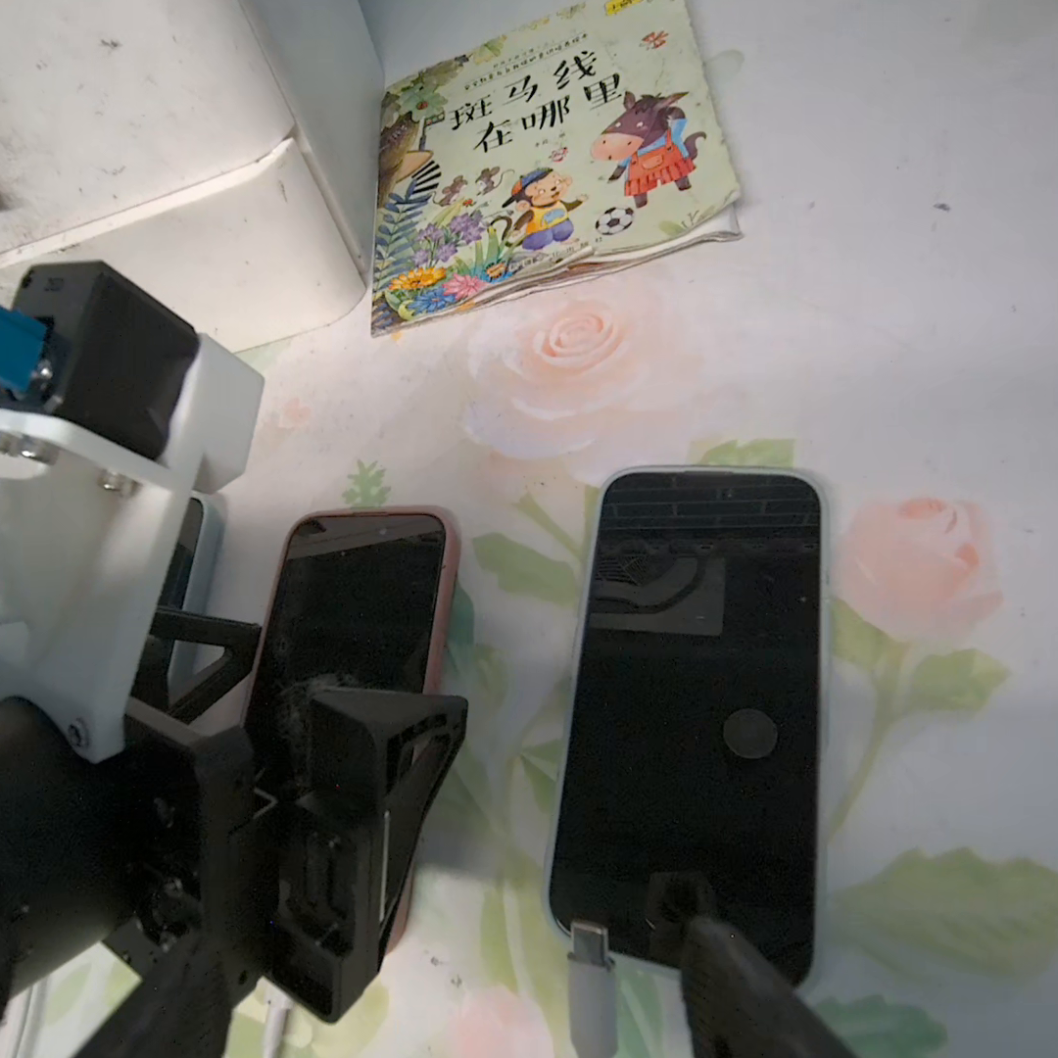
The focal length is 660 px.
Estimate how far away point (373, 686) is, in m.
0.24
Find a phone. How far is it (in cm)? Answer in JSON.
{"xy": [693, 738], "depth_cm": 20.1}
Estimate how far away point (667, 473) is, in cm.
23.7
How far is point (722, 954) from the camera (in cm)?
8.2
